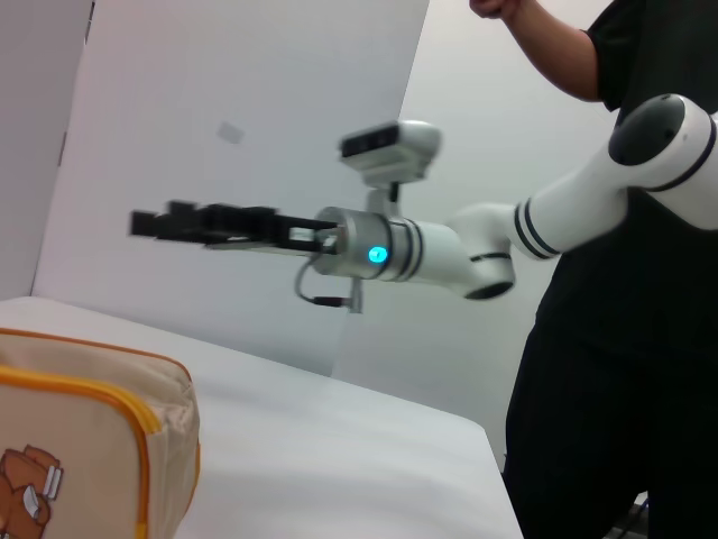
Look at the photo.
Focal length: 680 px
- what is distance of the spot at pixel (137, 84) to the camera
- 33.4 in.
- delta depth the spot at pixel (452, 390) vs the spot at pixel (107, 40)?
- 32.3 in.
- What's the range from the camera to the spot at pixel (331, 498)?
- 20.7 in.
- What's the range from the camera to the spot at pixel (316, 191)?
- 33.9 in.
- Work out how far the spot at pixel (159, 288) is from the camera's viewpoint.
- 34.4 in.
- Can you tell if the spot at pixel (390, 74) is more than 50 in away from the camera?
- No.
